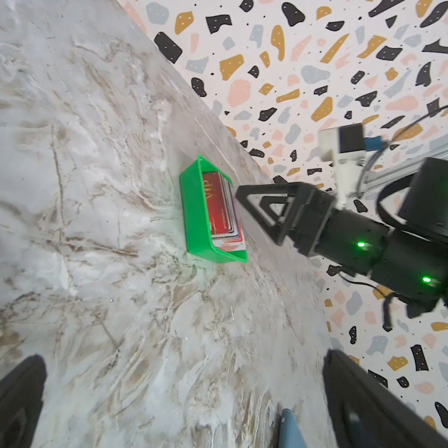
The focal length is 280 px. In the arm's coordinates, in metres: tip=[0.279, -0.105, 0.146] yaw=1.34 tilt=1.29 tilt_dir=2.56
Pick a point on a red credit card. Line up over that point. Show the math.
Red credit card: pixel (214, 191)
Where the gripper would land: (1, 398)
Gap right in the image ~ 0.176 m
Gap up in the image ~ 0.238 m
Image right, in the arm's axes = (cos(yaw), sin(yaw)) = (cos(1.34), sin(1.34)) = (0.229, 0.973)
Image up, in the arm's axes = (-sin(yaw), cos(yaw)) = (-0.973, 0.229)
Move = gap right * image right + gap up * image up = 0.176 * (0.229, 0.973) + 0.238 * (-0.973, 0.229) = (-0.191, 0.226) m
Target = tip + move = (0.279, -0.105) + (-0.191, 0.226) = (0.088, 0.121) m
Length of the move = sqrt((-0.191)**2 + 0.226**2) = 0.296 m
Already lined up (within 0.02 m)? 0.296 >= 0.02, so no
